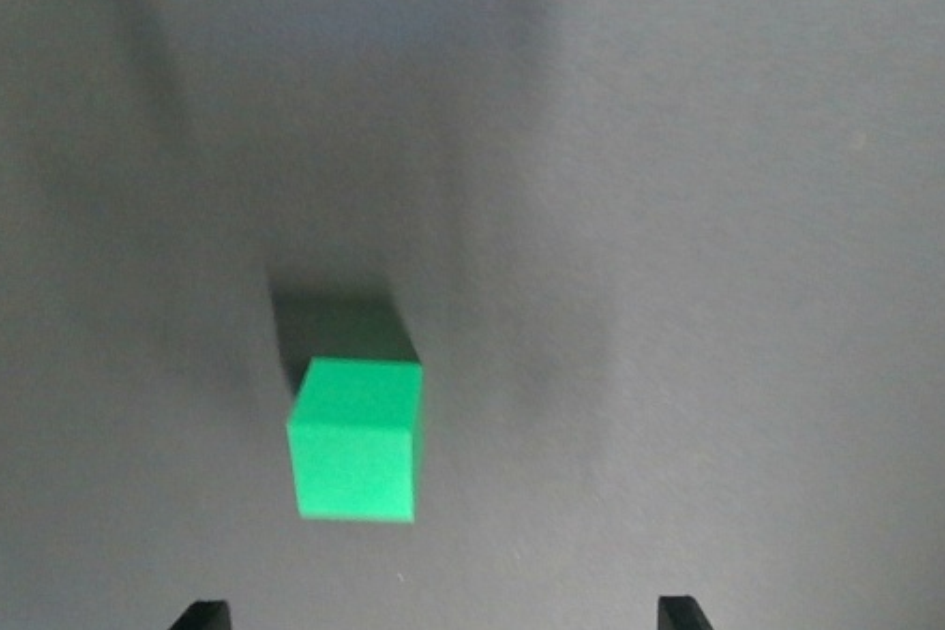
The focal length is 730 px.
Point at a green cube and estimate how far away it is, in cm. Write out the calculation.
Pixel: (357, 437)
Endpoints: (352, 518), (358, 360)
Apparent size = √((358 − 352)² + (518 − 360)²) = 158 px
Physical size ≈ 4.7 cm
Distance from the camera = focal length × physical size / apparent size = 730 × 4.7 / 158 = 21.7 cm
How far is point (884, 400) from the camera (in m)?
0.23
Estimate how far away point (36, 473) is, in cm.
25.2
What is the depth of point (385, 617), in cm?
29.3
